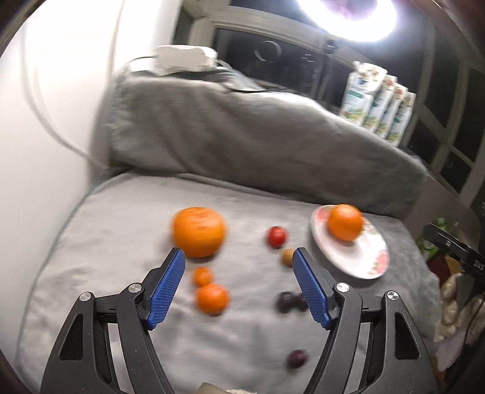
<question>If this shot were printed on clear film and looked at from the front, would the large orange seen at column 197, row 227 appear on the left or right of the red tomato seen at column 276, row 234?</question>
<answer>left</answer>
<question>Leave the rightmost of the two items and take the other. Which one gets taken, the red tomato seen at column 276, row 234 or the large orange seen at column 197, row 227?</question>
<answer>the large orange</answer>
<question>If someone assumed the red tomato seen at column 276, row 234 was exactly as large as the large orange seen at column 197, row 227, would they underestimate or overestimate the size of the red tomato seen at column 276, row 234?</question>
<answer>overestimate</answer>
